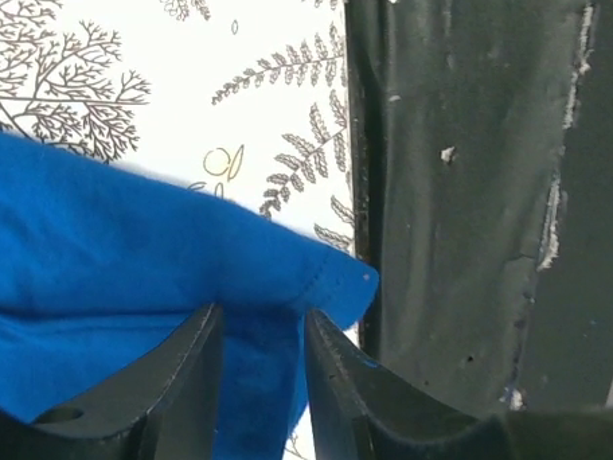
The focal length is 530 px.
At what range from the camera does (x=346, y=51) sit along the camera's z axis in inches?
5.53

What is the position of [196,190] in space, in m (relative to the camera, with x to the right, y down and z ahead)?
(-0.029, -0.011, 0.140)

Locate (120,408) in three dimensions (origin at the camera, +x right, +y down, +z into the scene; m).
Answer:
(-0.027, 0.026, 0.074)

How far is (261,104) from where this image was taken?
13.7 cm

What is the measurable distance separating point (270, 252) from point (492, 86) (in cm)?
8.2

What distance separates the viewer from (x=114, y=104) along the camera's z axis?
12.4 cm

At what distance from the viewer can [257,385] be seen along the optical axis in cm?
15.8

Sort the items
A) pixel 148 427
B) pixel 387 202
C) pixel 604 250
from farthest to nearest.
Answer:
pixel 604 250 > pixel 387 202 > pixel 148 427

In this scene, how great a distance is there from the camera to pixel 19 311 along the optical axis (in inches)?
5.24

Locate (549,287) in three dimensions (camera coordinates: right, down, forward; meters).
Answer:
(0.093, 0.022, 0.208)

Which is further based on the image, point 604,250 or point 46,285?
point 604,250

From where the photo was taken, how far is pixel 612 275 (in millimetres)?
218

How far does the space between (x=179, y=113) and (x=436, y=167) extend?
8.0 cm

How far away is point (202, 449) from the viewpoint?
0.338 ft

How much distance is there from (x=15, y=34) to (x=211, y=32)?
43 mm

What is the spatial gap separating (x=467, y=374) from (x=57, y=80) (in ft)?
0.593

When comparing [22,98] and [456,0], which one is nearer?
[22,98]

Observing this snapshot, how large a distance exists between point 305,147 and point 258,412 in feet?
0.269

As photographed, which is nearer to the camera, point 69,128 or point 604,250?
point 69,128

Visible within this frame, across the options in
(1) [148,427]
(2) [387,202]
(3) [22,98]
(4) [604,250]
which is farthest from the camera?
(4) [604,250]

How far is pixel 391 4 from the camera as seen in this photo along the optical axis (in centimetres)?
14.1

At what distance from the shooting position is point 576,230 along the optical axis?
0.199 meters

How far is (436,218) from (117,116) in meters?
0.104
